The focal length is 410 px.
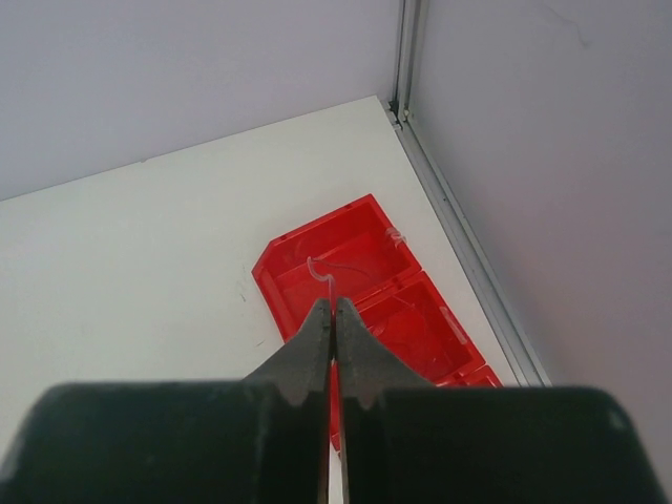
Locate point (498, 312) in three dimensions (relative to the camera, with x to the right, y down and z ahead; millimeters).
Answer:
(222, 75, 564)

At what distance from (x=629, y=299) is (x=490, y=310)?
193 millimetres

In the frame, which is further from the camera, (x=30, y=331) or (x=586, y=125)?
(x=30, y=331)

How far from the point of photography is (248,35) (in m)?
0.539

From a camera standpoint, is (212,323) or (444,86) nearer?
(212,323)

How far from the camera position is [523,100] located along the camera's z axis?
1.358ft

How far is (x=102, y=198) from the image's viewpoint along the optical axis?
0.634 metres

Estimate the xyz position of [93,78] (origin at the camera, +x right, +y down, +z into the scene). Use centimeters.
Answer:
(-31.4, -23.2, 52.4)

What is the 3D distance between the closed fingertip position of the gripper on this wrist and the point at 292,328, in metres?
0.344

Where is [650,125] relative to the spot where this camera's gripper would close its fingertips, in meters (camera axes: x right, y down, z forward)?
(0.223, -0.111, 0.137)

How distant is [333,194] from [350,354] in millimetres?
529

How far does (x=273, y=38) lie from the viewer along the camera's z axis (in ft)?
1.818

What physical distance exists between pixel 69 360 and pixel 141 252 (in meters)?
0.167

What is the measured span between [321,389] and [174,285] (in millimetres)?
536

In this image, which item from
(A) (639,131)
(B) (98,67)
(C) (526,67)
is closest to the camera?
(A) (639,131)

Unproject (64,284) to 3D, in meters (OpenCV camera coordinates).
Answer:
(-0.386, 0.037, 0.574)

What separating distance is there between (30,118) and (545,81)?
0.627 metres

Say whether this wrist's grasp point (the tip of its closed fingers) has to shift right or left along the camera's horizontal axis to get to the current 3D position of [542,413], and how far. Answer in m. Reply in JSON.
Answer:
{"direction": "right", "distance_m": 0.018}

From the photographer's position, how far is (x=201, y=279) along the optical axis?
562 millimetres

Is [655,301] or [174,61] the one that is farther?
[174,61]

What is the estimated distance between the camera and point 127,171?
655 mm

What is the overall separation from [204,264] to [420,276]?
0.988ft

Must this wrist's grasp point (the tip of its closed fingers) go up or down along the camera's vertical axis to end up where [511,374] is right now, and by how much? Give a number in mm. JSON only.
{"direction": "down", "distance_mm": 121}

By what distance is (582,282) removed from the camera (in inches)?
16.04

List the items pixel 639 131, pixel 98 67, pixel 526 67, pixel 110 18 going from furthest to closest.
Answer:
pixel 98 67 > pixel 110 18 > pixel 526 67 > pixel 639 131

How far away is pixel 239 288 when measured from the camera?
55.3 centimetres

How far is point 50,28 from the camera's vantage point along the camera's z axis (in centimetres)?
46.2
